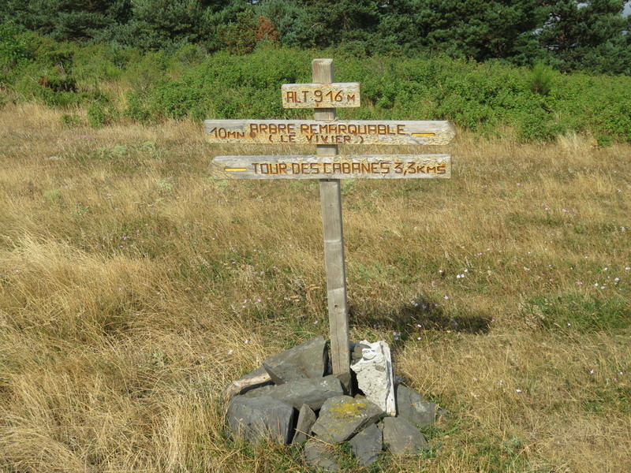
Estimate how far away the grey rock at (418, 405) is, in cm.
366.6
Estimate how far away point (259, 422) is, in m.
3.414
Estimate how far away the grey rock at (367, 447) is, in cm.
334.0
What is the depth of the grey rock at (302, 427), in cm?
346.9
